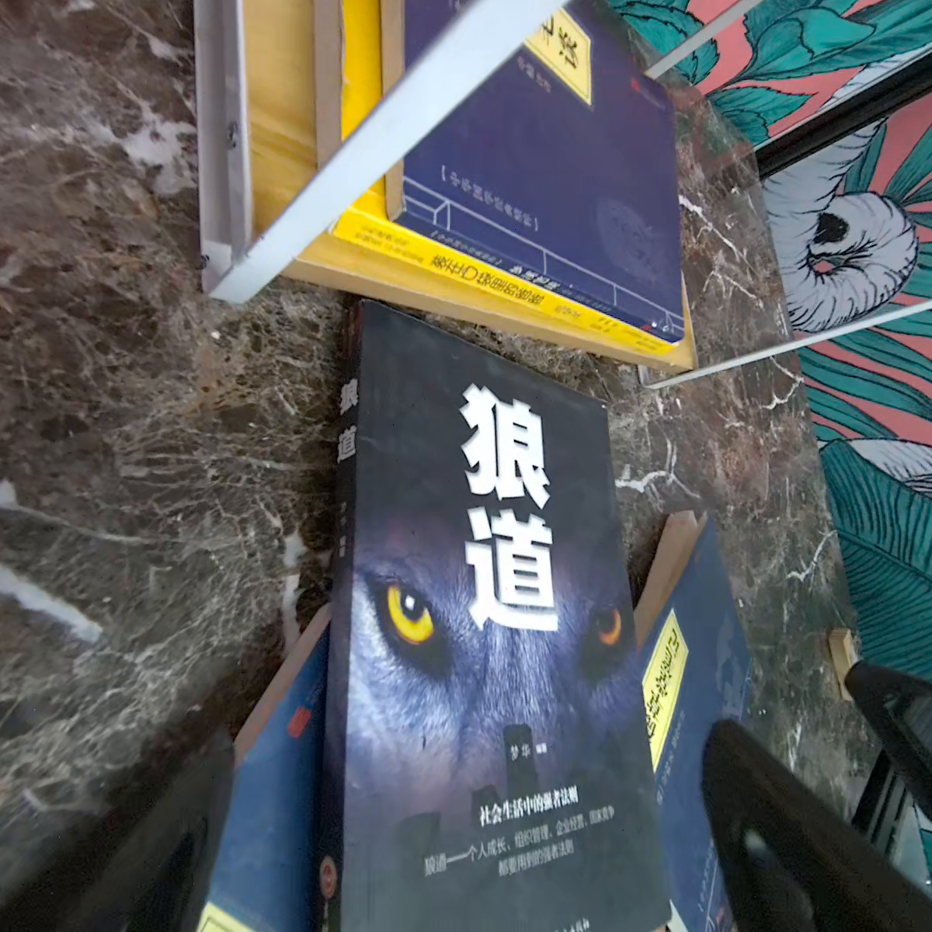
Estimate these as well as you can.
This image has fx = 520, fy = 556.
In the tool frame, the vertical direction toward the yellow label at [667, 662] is down.
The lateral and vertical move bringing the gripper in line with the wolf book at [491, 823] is 0.010 m right and 0.087 m down.
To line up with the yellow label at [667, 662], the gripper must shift right.
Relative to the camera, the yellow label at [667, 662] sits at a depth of 0.288 m.
